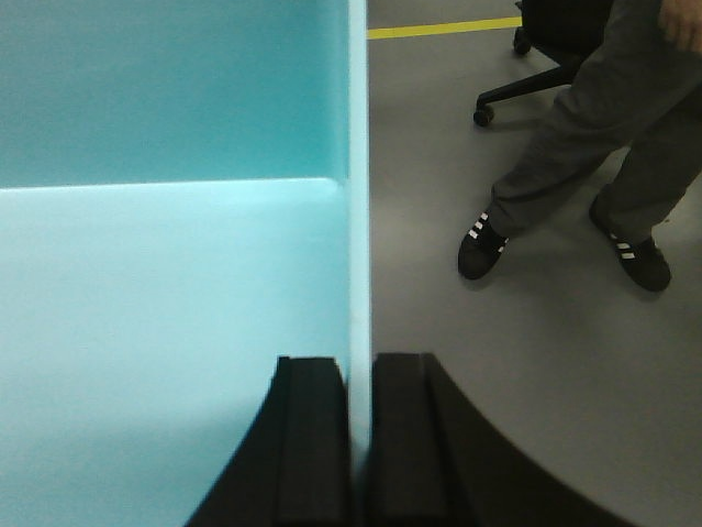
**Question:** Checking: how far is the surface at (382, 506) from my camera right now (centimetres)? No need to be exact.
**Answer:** 8cm

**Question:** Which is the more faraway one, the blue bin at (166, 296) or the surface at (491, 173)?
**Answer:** The surface at (491, 173)

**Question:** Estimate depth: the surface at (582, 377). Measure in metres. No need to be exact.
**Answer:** 1.26m

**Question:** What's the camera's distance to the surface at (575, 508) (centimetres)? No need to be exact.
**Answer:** 7cm

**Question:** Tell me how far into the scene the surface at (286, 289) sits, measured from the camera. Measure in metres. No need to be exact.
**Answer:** 0.25m

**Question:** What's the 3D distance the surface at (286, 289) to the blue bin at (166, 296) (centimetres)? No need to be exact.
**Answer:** 5cm

